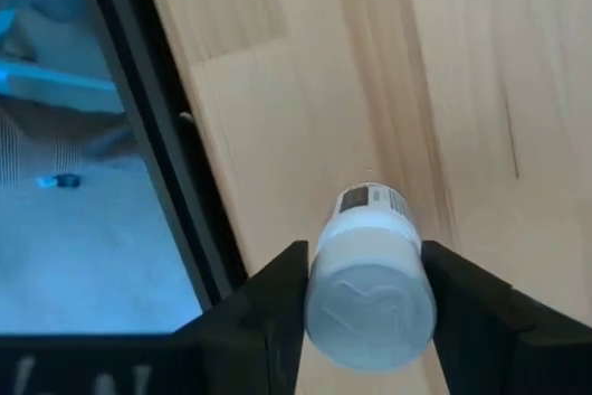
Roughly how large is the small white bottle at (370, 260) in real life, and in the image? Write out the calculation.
True span ≈ 5.3 cm
Opposite edges: (370, 184), (370, 370)
Apparent span = 370 − 184 = 186 px
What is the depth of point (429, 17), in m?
0.120
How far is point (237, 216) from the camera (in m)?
0.153
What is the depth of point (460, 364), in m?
0.079
